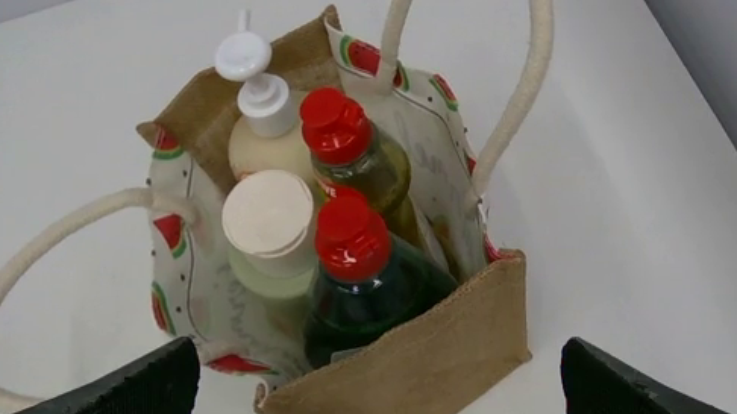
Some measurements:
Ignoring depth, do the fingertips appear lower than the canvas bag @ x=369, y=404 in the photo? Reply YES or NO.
NO

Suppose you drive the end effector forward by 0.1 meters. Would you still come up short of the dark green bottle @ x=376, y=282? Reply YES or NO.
NO

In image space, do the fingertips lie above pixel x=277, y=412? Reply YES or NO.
YES

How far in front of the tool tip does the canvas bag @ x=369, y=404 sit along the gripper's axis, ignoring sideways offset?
63 millimeters

